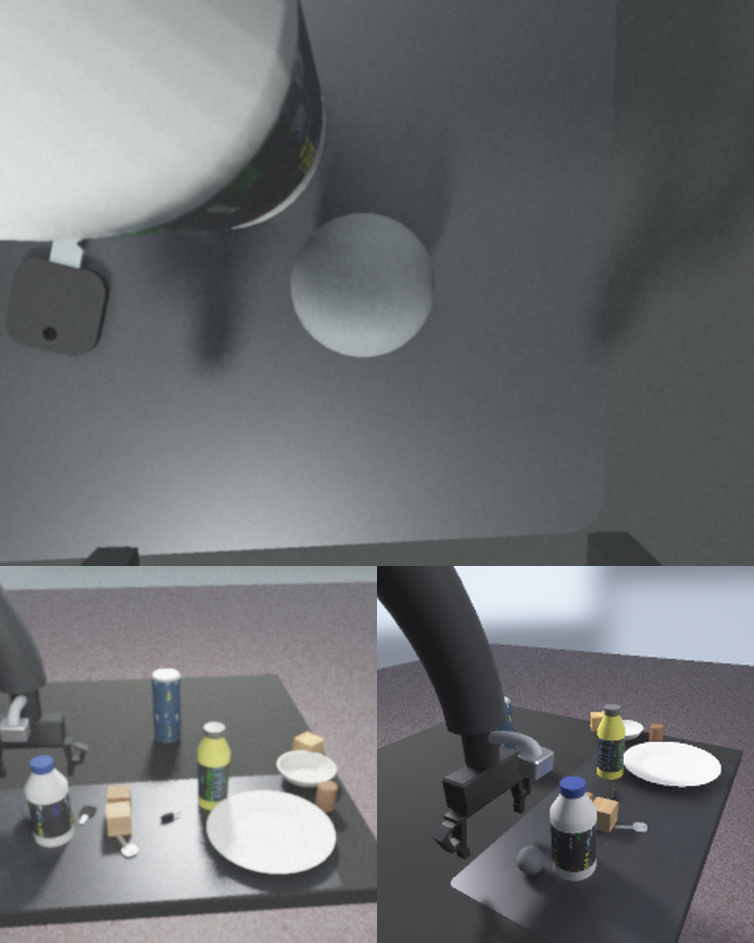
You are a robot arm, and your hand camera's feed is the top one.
How far away from the viewer does the key at (57, 302) sit?
1: 67 mm
2: 144 mm
Answer:
2
How far away from the viewer does the bottle at (153, 116) sit?
1: 243 mm
2: 144 mm
3: 51 mm
4: 85 mm
Answer:
3
How far away from the viewer does point (104, 458) sit?
1: 101 mm
2: 67 mm
3: 153 mm
Answer:
3
